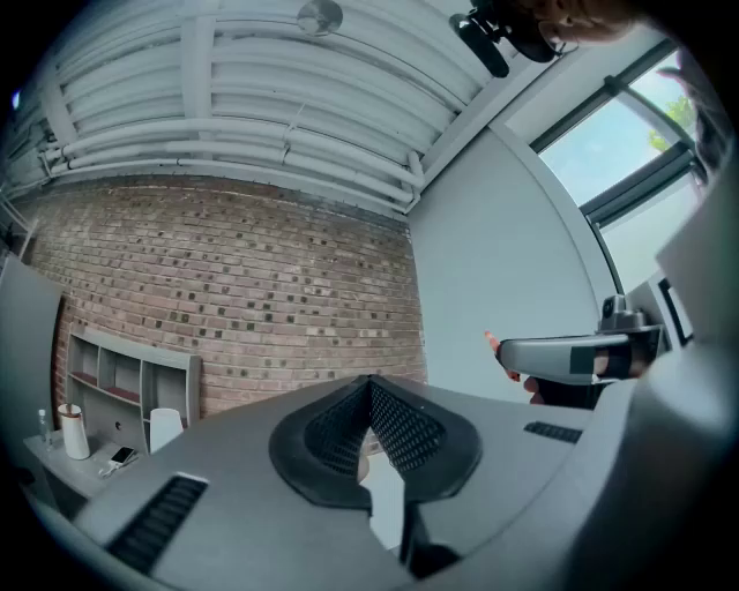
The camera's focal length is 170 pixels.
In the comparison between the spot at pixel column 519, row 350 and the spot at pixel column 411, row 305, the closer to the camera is the spot at pixel column 519, row 350.
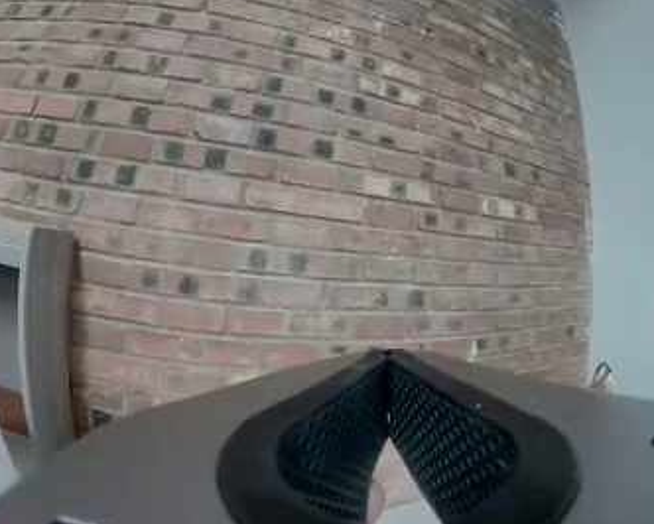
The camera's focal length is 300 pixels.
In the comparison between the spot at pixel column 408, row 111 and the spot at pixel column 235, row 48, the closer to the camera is the spot at pixel column 235, row 48.
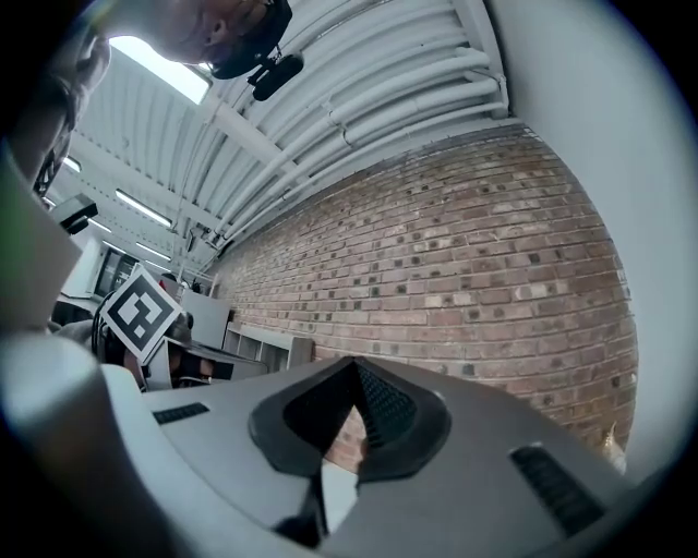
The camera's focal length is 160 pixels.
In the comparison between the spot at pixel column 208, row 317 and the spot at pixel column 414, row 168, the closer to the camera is the spot at pixel column 414, row 168.
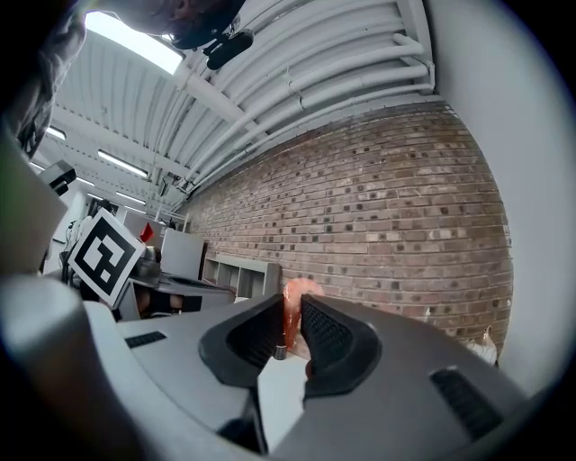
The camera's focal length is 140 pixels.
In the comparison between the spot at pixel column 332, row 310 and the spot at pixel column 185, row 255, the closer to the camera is the spot at pixel column 332, row 310.
